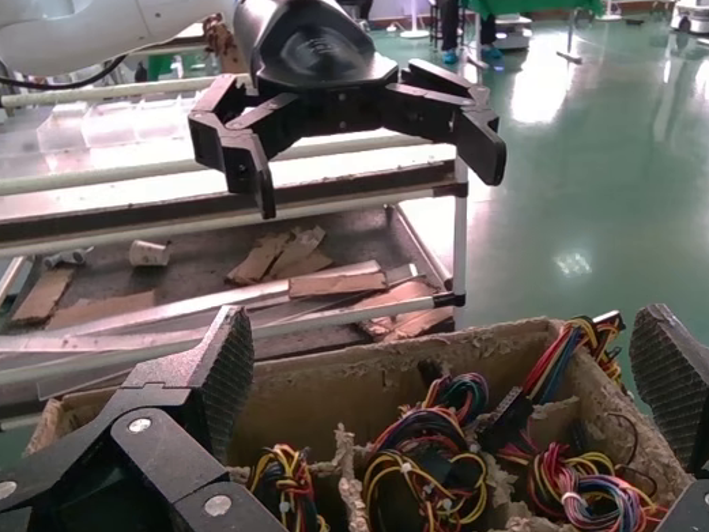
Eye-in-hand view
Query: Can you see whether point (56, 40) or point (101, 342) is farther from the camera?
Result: point (101, 342)
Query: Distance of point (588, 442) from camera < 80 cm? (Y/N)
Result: Y
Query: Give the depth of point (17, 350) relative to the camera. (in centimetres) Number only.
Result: 132
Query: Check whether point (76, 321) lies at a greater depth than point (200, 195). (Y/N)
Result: Y
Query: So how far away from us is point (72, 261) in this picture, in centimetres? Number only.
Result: 169
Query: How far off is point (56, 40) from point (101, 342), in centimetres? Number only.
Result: 96
